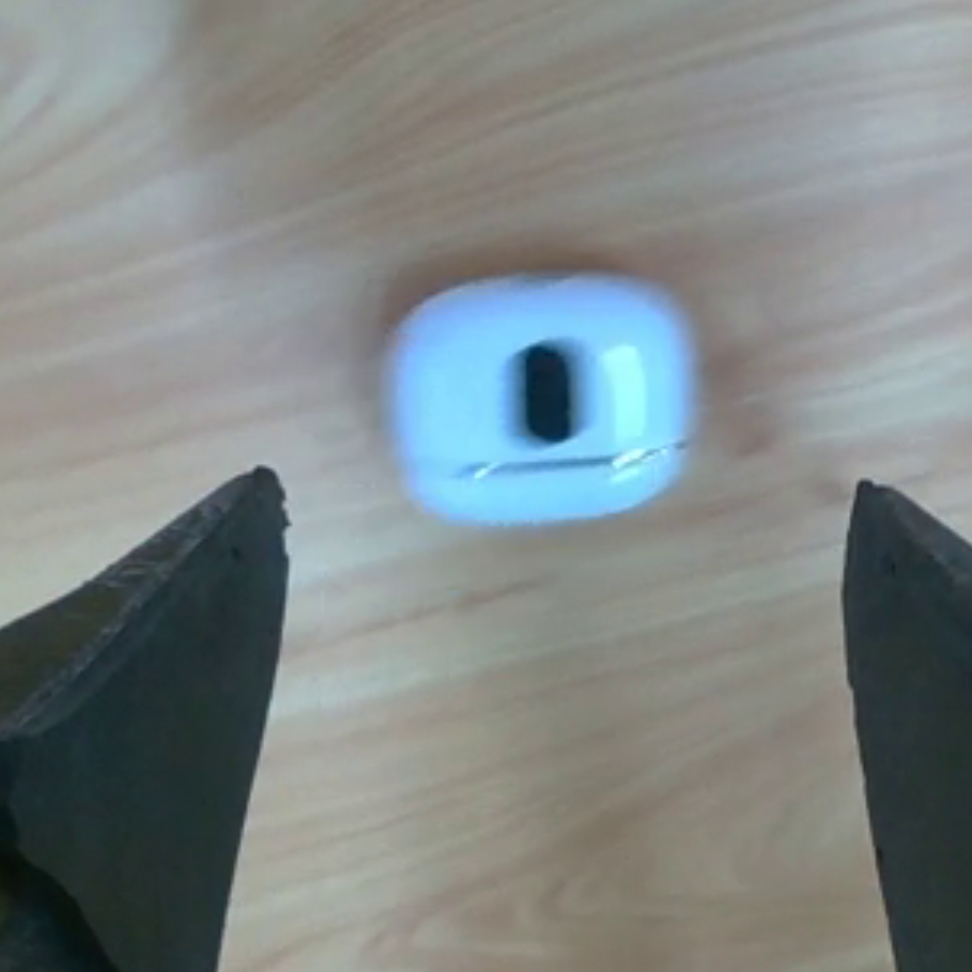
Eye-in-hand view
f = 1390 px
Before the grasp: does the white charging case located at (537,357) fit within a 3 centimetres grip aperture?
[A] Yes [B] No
[B] No
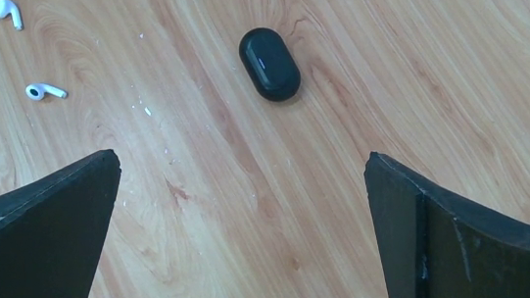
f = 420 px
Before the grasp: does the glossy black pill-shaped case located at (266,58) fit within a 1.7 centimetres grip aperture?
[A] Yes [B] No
[B] No
